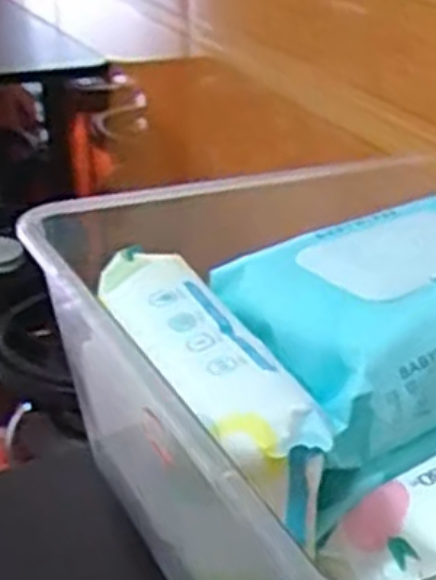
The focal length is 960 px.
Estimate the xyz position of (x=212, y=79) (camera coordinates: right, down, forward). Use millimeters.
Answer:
(-3, -244, 1177)

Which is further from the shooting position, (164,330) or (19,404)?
(19,404)

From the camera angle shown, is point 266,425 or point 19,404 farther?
point 19,404

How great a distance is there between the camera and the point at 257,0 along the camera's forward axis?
1.045 meters

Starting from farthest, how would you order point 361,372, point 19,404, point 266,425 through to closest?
point 19,404 > point 361,372 > point 266,425

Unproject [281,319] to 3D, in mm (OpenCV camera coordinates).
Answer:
(30, 14, 452)

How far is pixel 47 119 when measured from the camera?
1.521m

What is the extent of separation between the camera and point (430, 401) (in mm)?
436

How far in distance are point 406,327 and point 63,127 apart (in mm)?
1173

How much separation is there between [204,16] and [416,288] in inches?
29.76

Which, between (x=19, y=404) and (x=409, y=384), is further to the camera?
(x=19, y=404)

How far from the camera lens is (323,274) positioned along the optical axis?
45.8 cm

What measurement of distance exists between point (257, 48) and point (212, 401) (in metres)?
0.798

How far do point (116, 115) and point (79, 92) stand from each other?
6.9cm

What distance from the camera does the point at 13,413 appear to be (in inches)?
41.62

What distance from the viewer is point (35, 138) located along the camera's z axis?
58.36 inches

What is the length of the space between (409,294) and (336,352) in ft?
0.159

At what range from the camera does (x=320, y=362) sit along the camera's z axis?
42.3cm

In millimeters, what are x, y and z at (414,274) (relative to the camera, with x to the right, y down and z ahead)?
(92, -7, 446)

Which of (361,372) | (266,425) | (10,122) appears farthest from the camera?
(10,122)

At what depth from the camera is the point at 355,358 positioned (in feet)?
1.342

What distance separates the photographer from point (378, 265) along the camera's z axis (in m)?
0.460

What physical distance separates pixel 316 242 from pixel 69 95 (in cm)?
112.8
